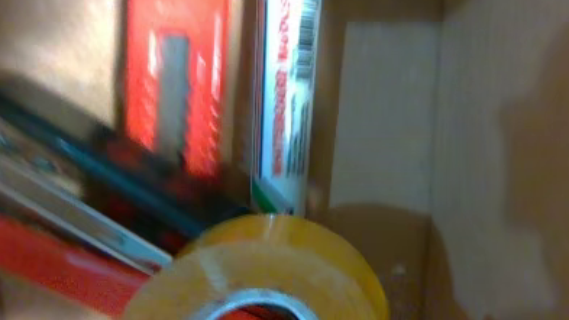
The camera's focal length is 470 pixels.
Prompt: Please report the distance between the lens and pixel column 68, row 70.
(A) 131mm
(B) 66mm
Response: A

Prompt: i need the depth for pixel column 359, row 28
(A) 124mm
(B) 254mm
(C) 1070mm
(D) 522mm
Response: A

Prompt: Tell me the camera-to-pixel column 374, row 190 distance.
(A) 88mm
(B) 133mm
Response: B

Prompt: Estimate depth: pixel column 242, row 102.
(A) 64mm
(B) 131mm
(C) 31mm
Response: B

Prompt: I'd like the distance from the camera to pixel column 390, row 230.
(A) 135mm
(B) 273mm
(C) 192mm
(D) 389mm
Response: A

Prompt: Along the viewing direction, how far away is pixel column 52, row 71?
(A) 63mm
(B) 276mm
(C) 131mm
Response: C

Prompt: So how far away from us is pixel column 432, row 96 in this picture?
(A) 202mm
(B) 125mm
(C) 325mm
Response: B

